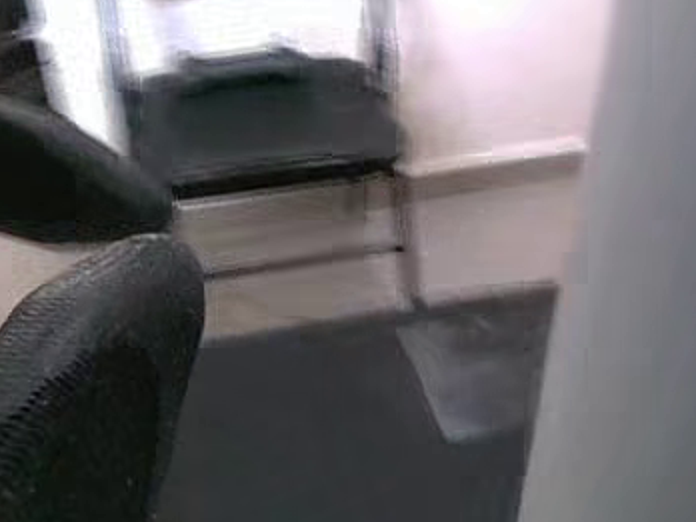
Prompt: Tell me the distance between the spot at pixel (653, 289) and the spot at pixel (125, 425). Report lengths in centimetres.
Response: Roughly 4.8 cm.

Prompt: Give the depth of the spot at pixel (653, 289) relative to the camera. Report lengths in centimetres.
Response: It's 6.7 cm away.

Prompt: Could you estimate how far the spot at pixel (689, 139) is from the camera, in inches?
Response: It's 2.4 in away.

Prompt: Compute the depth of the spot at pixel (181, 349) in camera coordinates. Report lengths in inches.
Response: I'd say 3.5 in.

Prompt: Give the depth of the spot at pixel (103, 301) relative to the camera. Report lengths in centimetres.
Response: Looks like 7.9 cm.

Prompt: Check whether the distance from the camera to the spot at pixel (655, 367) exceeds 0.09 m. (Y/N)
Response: N

